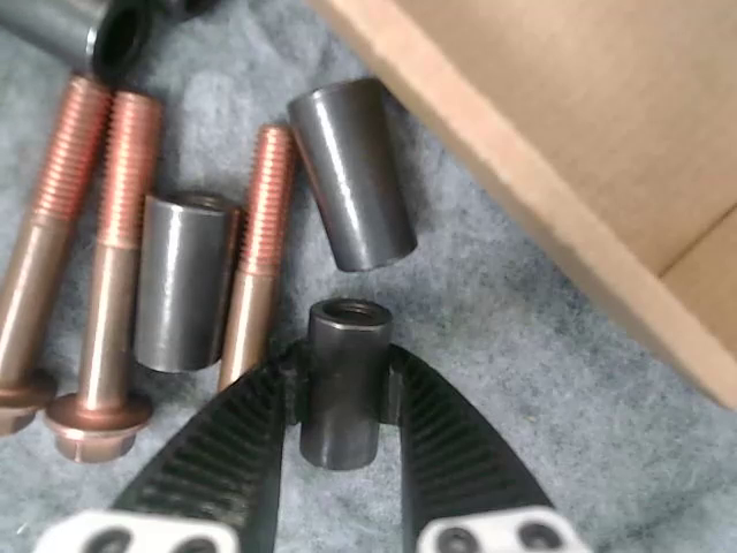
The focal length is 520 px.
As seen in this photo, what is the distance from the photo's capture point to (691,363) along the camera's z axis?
3.33 inches

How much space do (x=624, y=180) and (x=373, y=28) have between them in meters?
0.083

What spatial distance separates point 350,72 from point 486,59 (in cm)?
3.0

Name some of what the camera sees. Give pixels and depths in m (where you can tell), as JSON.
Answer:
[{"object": "dark sleeve", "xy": [342, 385], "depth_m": 0.112}, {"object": "cardboard box", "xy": [553, 172]}]

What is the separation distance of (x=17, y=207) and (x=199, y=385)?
0.059 metres

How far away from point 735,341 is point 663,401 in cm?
4.3

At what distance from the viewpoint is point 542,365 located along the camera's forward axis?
0.135m

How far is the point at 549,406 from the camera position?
0.454 feet

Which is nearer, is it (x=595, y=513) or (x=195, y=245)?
(x=195, y=245)

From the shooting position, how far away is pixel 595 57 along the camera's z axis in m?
0.117

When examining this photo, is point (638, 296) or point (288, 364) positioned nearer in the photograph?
point (638, 296)

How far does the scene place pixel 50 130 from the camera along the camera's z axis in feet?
0.378

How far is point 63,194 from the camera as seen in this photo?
11.1cm

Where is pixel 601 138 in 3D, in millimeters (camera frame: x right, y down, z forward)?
(55, -31, 121)

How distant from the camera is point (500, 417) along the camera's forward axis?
139 mm

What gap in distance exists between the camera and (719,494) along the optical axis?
0.148 metres

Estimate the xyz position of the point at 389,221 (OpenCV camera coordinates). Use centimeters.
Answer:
(0.5, -1.1, 10.8)
